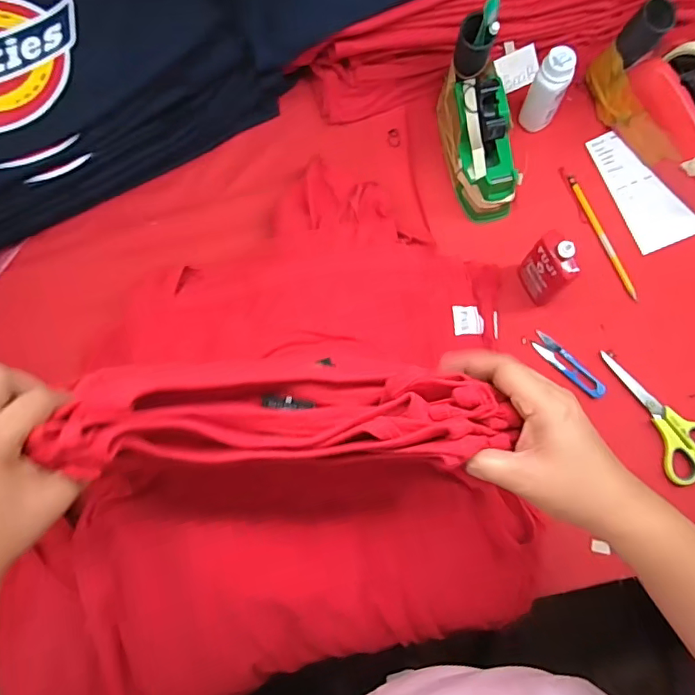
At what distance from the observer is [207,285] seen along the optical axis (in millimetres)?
585

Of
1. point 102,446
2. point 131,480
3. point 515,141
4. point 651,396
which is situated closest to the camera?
point 102,446

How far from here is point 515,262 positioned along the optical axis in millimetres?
624

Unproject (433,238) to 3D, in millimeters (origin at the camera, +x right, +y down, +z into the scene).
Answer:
(107, -131, 626)

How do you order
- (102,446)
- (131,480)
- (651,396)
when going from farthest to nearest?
(651,396), (131,480), (102,446)

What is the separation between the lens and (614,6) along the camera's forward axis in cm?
63.6

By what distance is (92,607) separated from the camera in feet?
1.58

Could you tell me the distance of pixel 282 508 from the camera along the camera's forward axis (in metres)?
0.49

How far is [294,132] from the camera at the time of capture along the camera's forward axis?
2.231 ft

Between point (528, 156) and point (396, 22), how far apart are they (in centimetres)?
22.3

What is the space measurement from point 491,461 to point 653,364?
15.17 inches

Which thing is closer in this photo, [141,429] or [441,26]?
[141,429]

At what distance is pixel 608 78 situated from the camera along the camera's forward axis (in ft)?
2.06

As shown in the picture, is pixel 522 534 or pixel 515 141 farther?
pixel 515 141

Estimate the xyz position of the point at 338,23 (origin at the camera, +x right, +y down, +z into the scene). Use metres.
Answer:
(-0.009, -0.363, 0.598)

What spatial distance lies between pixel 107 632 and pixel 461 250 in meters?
0.57

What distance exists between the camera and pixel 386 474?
0.48 meters

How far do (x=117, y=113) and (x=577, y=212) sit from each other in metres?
0.57

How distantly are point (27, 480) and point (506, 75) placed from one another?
27.31 inches

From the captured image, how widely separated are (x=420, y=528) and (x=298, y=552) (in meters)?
0.12

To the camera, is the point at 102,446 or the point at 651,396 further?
the point at 651,396

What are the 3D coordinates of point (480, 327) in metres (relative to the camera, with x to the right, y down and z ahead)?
(0.157, -0.020, 0.582)

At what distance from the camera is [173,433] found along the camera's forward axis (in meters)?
0.36
